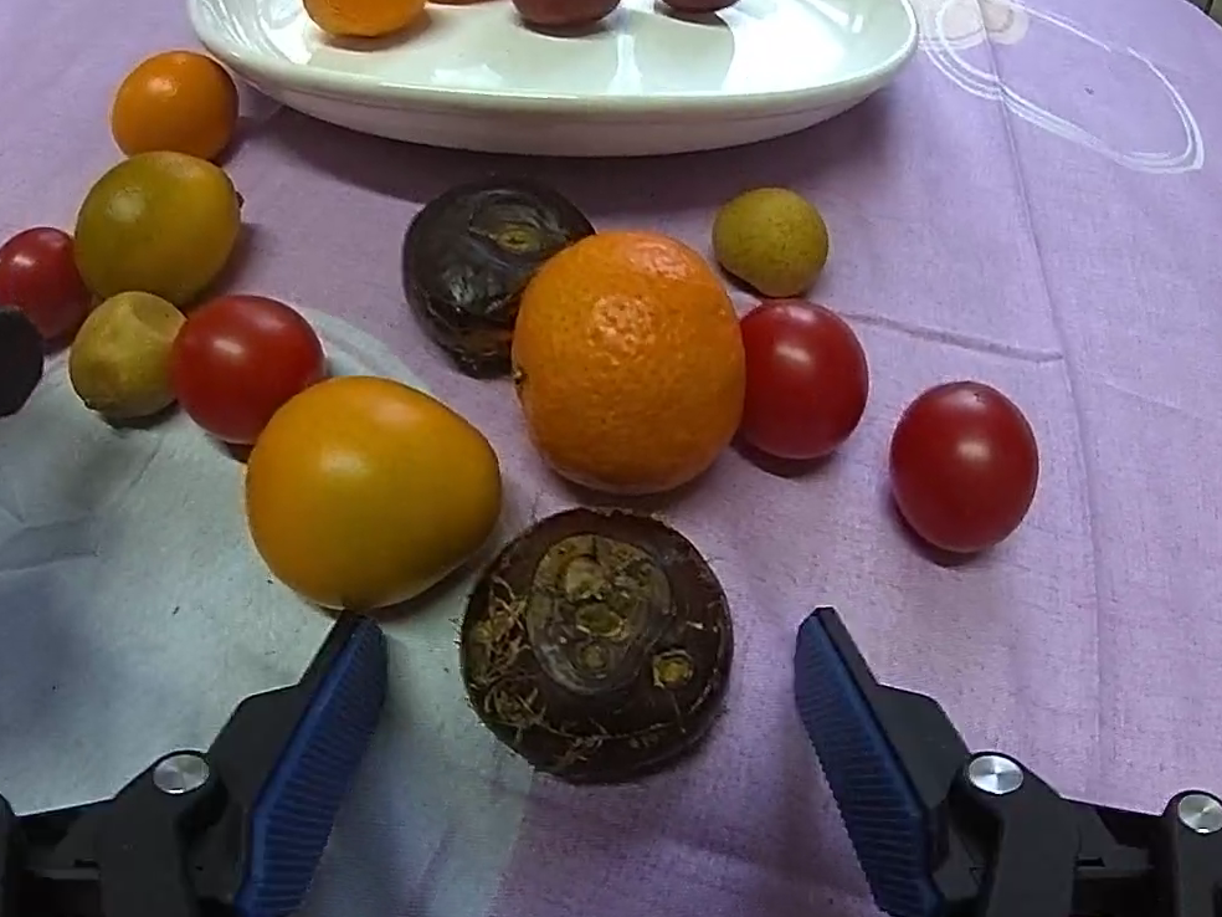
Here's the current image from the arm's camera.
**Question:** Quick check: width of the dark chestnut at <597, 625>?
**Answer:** 1.6 inches

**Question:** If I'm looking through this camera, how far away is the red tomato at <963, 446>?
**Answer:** 5.0 inches

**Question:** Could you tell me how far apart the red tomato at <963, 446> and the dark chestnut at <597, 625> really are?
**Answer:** 2.9 inches

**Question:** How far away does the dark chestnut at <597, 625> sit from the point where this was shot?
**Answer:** 4.2 inches

